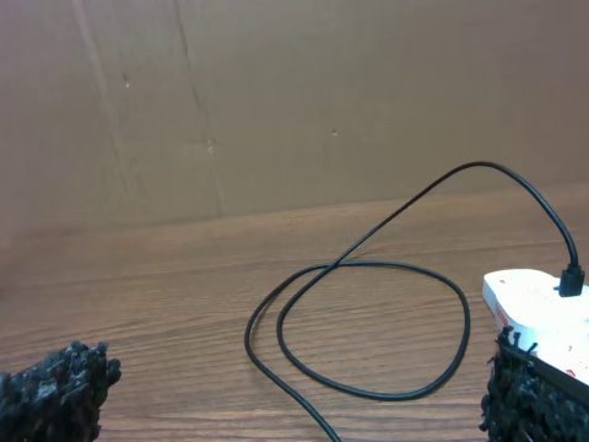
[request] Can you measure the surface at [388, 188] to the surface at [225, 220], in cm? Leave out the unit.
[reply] 26.1
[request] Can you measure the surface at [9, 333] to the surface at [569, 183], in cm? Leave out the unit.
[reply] 75.4
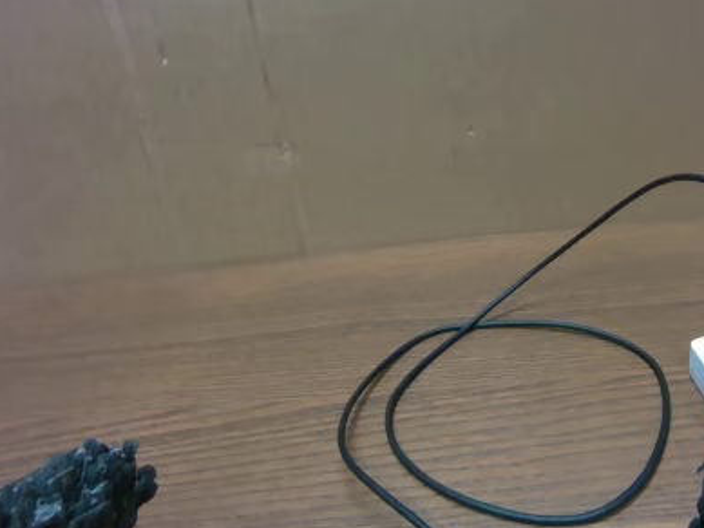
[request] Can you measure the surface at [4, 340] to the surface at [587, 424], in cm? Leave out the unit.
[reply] 54.9
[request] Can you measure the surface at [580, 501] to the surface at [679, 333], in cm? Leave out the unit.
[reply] 17.1
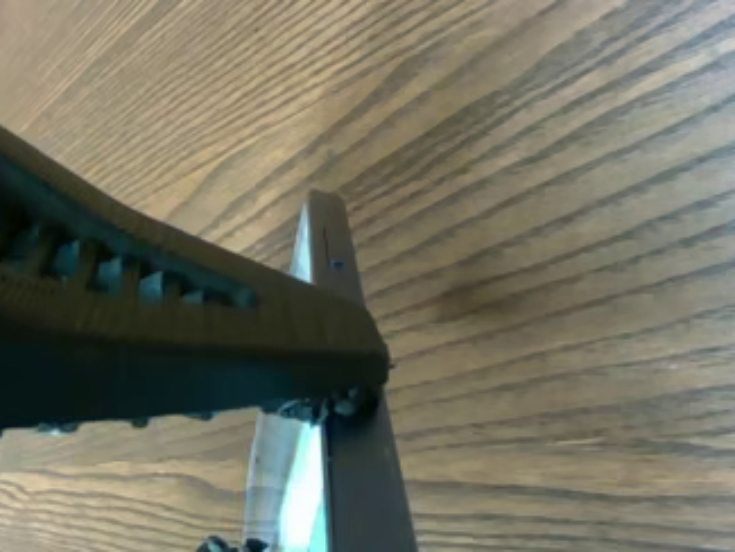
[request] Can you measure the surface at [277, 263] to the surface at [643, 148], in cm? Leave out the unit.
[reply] 13.6
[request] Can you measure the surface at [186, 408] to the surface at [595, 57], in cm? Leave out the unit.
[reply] 15.7
